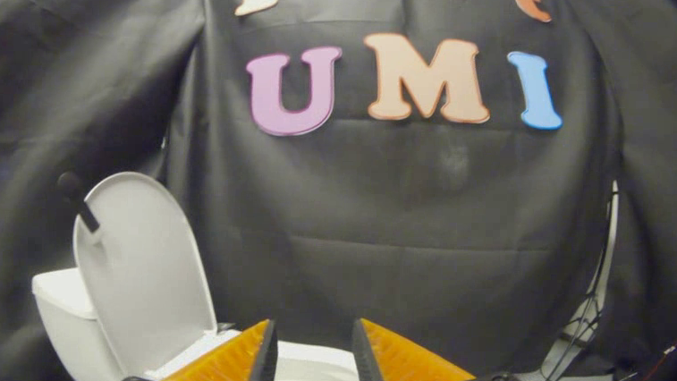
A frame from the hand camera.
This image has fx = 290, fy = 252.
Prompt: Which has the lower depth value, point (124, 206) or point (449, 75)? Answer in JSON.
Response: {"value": "point (124, 206)"}

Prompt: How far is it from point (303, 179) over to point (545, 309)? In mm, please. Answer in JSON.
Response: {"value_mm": 812}

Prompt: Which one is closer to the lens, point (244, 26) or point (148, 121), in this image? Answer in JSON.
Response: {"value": "point (148, 121)"}

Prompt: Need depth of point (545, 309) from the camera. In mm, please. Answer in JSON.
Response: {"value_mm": 584}

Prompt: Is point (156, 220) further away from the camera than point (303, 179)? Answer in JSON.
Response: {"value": false}

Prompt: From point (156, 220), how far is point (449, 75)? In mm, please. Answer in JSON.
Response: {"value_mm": 845}

